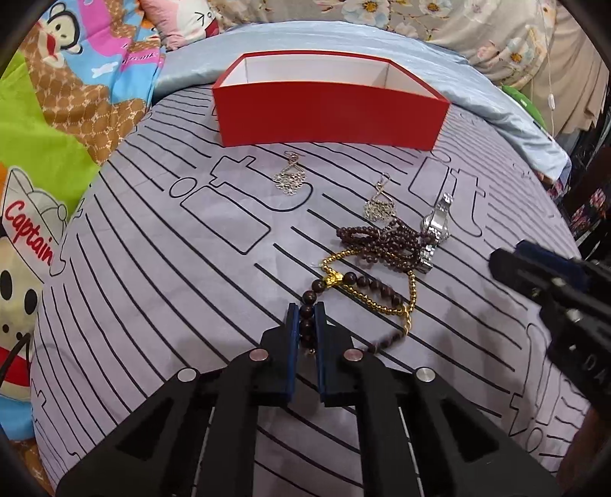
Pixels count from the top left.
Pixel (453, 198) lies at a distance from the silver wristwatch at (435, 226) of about 2.4 in.
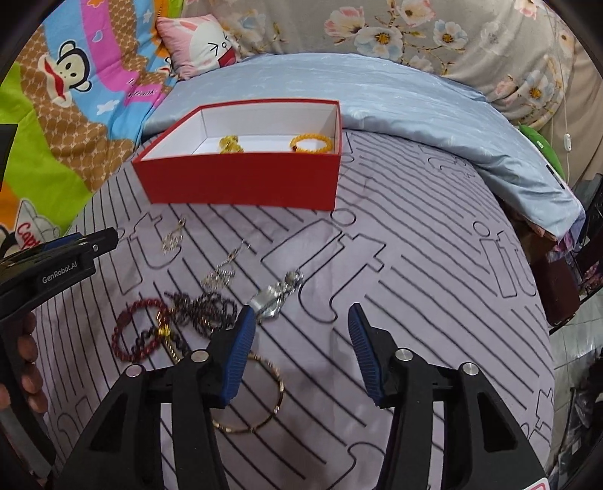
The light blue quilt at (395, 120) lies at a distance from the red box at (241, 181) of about 11.6 in.
